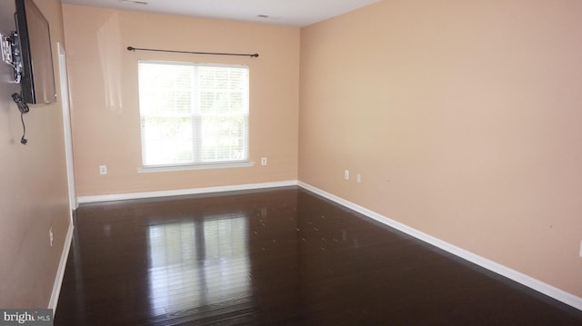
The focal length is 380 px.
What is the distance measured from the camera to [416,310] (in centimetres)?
247

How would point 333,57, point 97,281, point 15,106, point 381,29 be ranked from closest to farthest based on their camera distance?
point 15,106 → point 97,281 → point 381,29 → point 333,57

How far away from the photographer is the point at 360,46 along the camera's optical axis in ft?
14.9

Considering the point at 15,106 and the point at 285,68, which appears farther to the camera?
the point at 285,68

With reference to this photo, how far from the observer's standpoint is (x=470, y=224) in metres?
3.28

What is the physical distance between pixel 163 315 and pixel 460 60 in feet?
9.99

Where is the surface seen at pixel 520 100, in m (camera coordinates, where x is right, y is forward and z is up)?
(1.69, 2.80, 0.46)

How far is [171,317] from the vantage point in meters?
2.36

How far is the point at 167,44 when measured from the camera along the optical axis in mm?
5090

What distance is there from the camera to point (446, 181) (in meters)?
3.48

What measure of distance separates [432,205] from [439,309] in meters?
1.35

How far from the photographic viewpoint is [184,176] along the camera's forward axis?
215 inches

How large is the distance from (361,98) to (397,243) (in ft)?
5.97

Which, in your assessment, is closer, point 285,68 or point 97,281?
point 97,281

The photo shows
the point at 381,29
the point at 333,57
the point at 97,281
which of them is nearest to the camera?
the point at 97,281

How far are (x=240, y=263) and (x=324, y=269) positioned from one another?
0.69 metres

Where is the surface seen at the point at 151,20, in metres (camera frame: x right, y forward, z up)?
(-1.83, 4.98, 1.87)

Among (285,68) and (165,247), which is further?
(285,68)

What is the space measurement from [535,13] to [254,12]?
125 inches

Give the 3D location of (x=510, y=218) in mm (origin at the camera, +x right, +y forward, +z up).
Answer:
(1703, 2945, -430)

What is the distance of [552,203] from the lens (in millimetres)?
2650

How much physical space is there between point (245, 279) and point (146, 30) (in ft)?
12.1

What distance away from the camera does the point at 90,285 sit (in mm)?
2732
